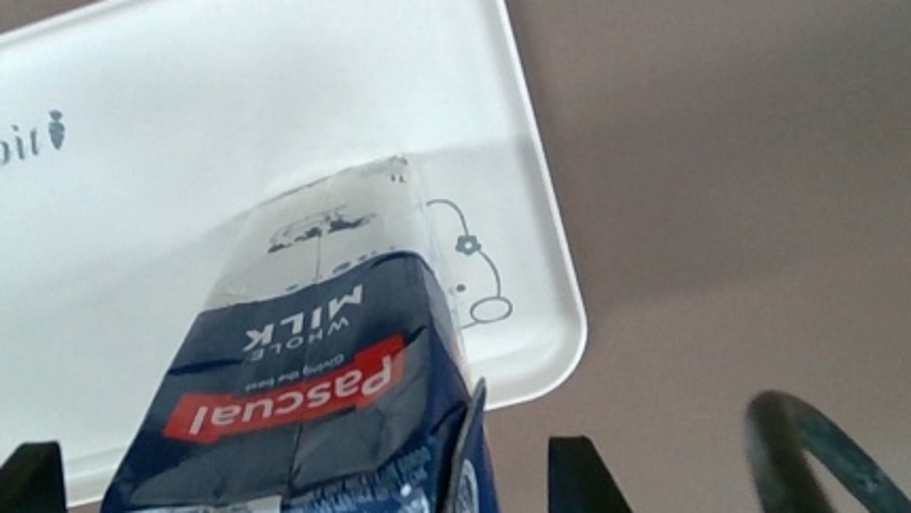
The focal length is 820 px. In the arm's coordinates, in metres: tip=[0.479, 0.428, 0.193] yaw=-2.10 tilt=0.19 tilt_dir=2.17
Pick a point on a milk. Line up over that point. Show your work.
Milk: pixel (312, 458)
Going straight down, the gripper lands at: (307, 452)
Gap right in the image ≈ 0.002 m
Gap up in the image ≈ 0.001 m
Image right, in the arm's axes = (cos(yaw), sin(yaw)) = (cos(-2.10), sin(-2.10)) = (-0.505, -0.863)
Image up, in the arm's axes = (-sin(yaw), cos(yaw)) = (0.863, -0.505)
Move = gap right · image right + gap up · image up = 0.002 · (-0.505, -0.863) + 0.001 · (0.863, -0.505) = (0.000, -0.002) m
New position = tip + move = (0.479, 0.428) + (0.000, -0.002) = (0.479, 0.426) m
Distance to move = √(0.000² + (-0.002)²) = 0.002 m
Lined up already (within 0.02 m)? 0.002 < 0.02, so yes
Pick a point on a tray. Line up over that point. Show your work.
Tray: pixel (168, 204)
Going straight down, the gripper lands at: (307, 452)
Gap right in the image ≈ -0.085 m
Gap up in the image ≈ -0.016 m (measured parallel to the ground, though from here the point appears above the landing spot)
Image right, in the arm's axes = (cos(yaw), sin(yaw)) = (cos(-2.10), sin(-2.10)) = (-0.505, -0.863)
Image up, in the arm's axes = (-sin(yaw), cos(yaw)) = (0.863, -0.505)
Move = gap right · image right + gap up · image up = -0.085 · (-0.505, -0.863) + (-0.016) · (0.863, -0.505) = (0.029, 0.081) m
New position = tip + move = (0.479, 0.428) + (0.029, 0.081) = (0.508, 0.509) m
Distance to move = √(0.029² + 0.081²) = 0.086 m
Lined up already (within 0.02 m)? 0.086 ≥ 0.02, so no
